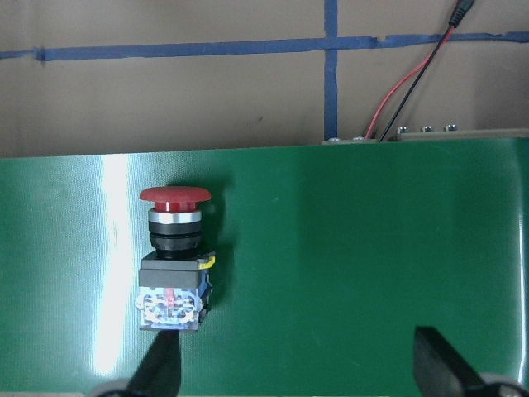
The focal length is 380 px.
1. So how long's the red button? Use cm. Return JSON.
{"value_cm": 3.9}
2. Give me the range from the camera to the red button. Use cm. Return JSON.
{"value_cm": 21.5}
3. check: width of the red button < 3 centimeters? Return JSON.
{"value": true}
